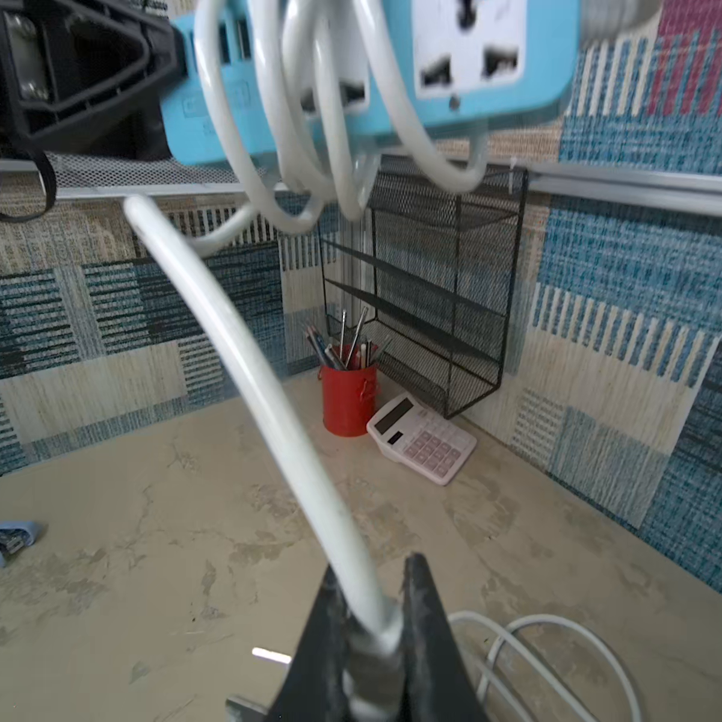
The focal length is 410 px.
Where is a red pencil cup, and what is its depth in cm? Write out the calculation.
Location: (348, 387)
Edge pixels: (347, 370), (349, 437)
Size in pixels = √((349 − 347)² + (437 − 370)²) = 67 px
True size ≈ 10.9 cm
Depth = focal length × true size ÷ size in pixels = 410 × 10.9 ÷ 67 = 66.7 cm
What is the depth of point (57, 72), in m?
0.175
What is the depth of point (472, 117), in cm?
12.8
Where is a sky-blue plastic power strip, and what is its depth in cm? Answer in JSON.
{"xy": [524, 101], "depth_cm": 12.2}
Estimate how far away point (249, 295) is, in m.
0.793
